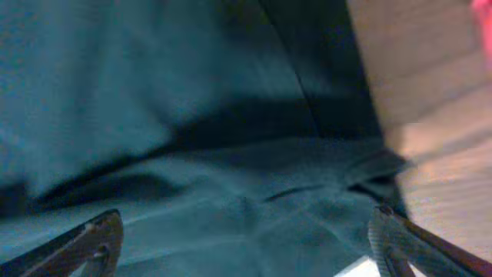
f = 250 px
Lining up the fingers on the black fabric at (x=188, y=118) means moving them 4 cm left and 2 cm up.
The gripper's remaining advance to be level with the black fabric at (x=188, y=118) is 8 cm.
